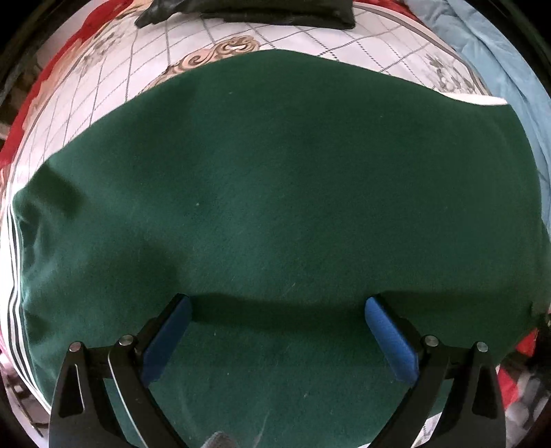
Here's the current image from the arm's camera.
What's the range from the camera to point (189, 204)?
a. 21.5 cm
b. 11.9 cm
b.
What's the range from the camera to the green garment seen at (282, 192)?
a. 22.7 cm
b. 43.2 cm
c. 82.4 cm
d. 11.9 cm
d.
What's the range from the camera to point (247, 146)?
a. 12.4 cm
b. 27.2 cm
a.
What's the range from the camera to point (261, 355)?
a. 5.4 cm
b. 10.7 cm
b.
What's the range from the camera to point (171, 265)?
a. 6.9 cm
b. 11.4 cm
b.
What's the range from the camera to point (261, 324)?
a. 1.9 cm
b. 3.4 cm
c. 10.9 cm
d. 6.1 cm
c.
